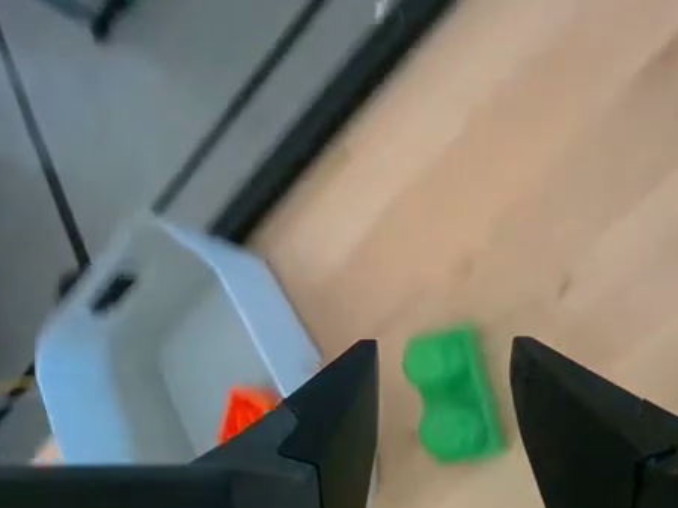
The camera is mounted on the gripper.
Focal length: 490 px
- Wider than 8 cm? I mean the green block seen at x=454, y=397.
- No.
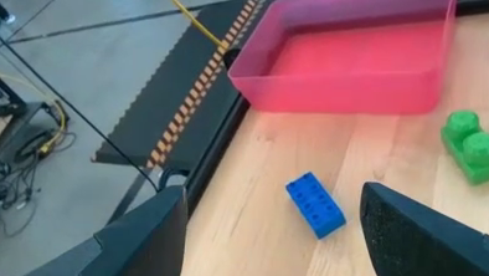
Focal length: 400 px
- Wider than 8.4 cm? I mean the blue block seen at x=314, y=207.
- No.
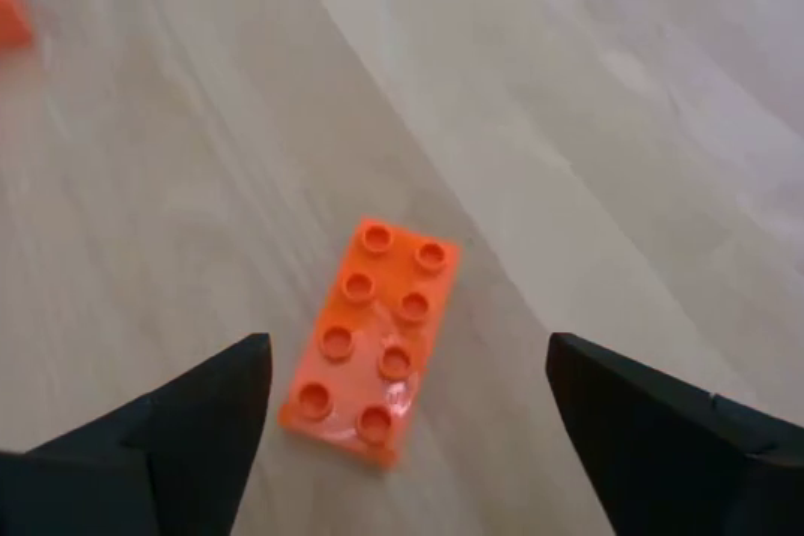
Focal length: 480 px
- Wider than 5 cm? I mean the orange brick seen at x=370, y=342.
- No.
